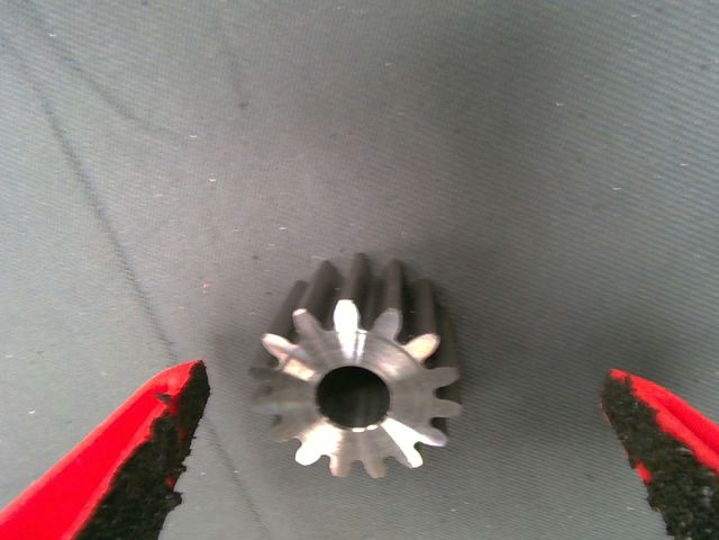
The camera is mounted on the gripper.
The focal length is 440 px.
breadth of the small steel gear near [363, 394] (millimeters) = 37
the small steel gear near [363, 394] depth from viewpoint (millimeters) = 88
